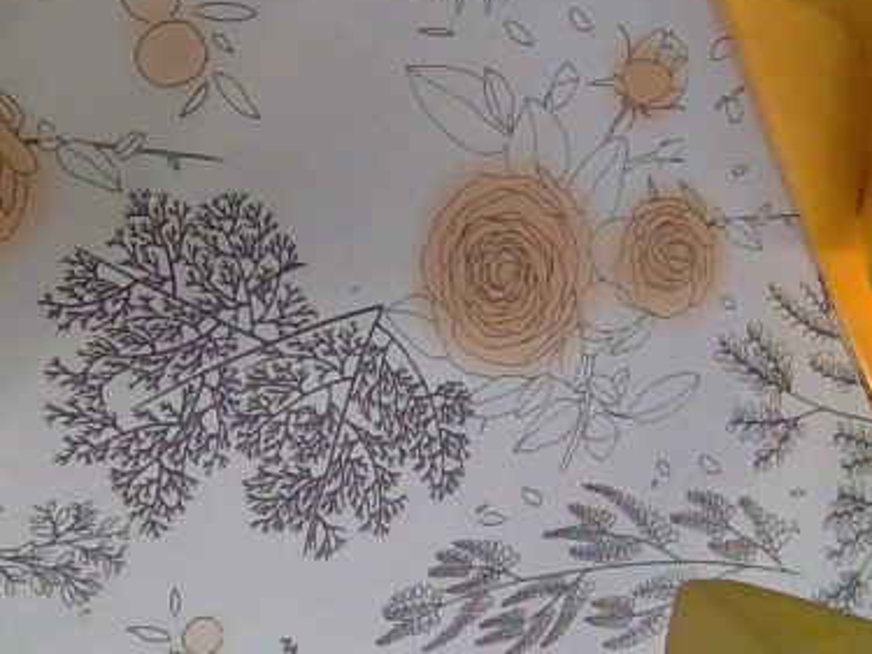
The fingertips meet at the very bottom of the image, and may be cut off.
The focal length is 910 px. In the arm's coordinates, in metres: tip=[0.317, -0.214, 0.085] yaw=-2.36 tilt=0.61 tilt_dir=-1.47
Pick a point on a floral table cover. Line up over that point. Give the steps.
Floral table cover: at (175, 201)
Spot straight below the gripper: (161, 505)
Offset right in the image ~ 0.003 m
Offset up in the image ~ 0.052 m
Image right, in the arm's axes = (cos(yaw), sin(yaw)) = (cos(-2.36), sin(-2.36)) = (-0.710, -0.704)
Image up, in the arm's axes = (-sin(yaw), cos(yaw)) = (0.704, -0.710)
Move = offset right * image right + offset up * image up = 0.003 * (-0.710, -0.704) + 0.052 * (0.704, -0.710) = (0.034, -0.039) m
Target = tip + move = (0.317, -0.214) + (0.034, -0.039) = (0.351, -0.253) m
Distance to move = sqrt(0.034**2 + (-0.039)**2) = 0.052 m
Lined up already (within 0.02 m)? 0.052 >= 0.02, so no
